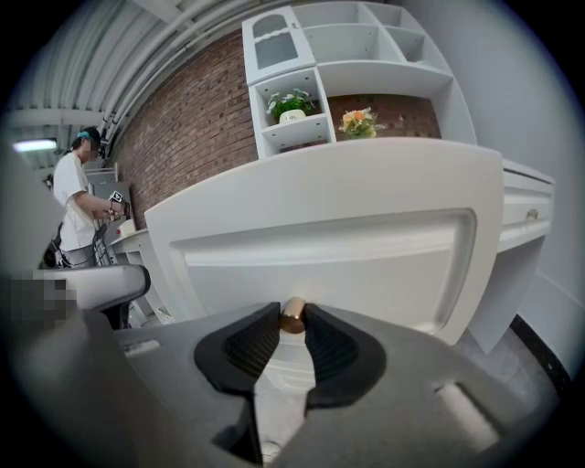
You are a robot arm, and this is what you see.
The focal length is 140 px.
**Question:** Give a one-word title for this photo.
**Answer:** Gripping

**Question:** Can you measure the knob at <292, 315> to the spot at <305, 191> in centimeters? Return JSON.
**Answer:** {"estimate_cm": 8.9}

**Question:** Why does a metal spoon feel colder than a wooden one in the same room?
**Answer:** Metal conducts heat away from your hand faster than wood does.

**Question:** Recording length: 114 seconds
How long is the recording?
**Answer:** The recording is 114 seconds long.

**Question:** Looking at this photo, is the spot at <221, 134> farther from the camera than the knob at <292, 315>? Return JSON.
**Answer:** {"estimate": true}

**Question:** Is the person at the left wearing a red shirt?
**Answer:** No, it's white.

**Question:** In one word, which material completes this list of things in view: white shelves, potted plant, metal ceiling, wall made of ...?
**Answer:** Brick

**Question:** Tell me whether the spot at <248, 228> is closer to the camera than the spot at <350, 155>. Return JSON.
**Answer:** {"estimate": false}

